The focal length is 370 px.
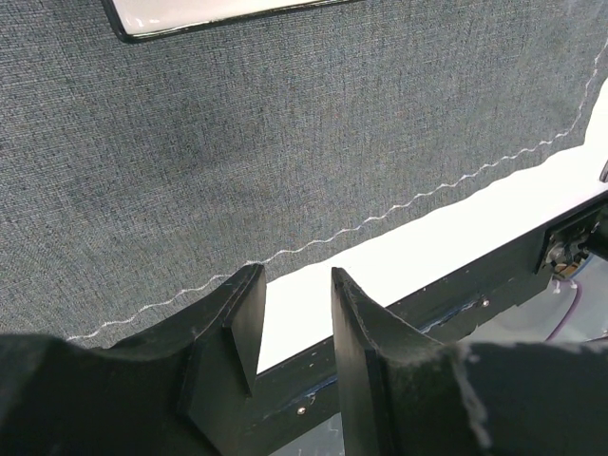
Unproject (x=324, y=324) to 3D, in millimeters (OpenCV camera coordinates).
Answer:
(14, 78, 312)

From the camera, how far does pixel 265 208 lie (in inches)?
8.60

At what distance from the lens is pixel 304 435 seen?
1.305 ft

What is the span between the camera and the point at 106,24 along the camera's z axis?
0.141 meters

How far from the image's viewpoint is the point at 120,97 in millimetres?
156

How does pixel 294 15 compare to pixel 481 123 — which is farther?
pixel 481 123

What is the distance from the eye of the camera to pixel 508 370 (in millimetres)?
32

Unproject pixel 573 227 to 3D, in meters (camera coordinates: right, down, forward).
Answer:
(0.313, -0.005, 0.433)

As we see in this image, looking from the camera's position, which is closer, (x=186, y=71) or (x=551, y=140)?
(x=186, y=71)

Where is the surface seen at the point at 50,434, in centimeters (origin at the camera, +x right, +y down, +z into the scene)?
(-2.3, 1.9, 3.4)

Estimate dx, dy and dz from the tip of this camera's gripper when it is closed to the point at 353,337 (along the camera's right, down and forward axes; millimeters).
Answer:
(14, 7, -70)

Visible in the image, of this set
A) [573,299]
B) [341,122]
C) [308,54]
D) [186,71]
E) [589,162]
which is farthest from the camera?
[573,299]

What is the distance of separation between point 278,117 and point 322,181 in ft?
0.168

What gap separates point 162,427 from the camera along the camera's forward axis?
5.7cm

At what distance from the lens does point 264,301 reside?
14.4cm

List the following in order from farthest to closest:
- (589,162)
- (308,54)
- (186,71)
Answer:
(589,162), (308,54), (186,71)

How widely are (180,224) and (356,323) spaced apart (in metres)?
0.139

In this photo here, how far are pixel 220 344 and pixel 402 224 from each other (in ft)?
0.754

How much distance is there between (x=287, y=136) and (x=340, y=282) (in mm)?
109

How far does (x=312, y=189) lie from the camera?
8.99 inches

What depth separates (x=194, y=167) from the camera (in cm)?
18.8

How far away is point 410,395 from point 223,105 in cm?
16.7

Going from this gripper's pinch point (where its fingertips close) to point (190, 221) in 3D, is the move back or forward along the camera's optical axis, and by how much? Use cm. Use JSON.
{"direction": "forward", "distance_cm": 5.1}

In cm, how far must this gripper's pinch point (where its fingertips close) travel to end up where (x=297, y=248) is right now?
9.9

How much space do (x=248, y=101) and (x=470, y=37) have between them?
0.146m

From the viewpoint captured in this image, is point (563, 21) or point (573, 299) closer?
point (563, 21)

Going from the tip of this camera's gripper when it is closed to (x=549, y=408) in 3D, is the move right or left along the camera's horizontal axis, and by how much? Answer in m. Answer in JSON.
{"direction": "right", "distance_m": 0.024}
